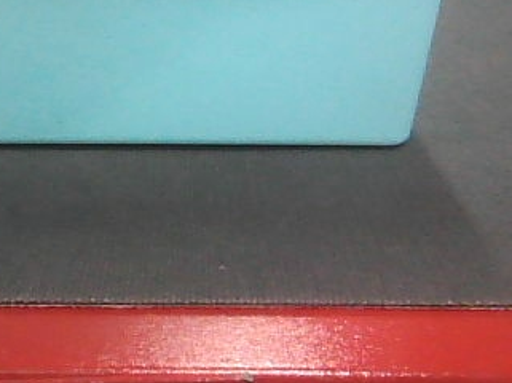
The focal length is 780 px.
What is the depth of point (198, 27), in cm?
36.7
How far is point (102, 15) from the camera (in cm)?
36.6
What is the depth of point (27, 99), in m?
0.384
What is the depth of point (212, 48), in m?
0.371
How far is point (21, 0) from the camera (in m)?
0.362
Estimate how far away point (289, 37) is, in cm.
36.5
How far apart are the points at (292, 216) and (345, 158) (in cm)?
6.2
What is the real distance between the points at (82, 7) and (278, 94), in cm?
10.3
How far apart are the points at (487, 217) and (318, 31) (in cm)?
10.9
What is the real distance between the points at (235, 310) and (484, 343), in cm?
8.5
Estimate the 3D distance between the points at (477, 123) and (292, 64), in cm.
11.8
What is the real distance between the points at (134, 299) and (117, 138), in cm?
11.8
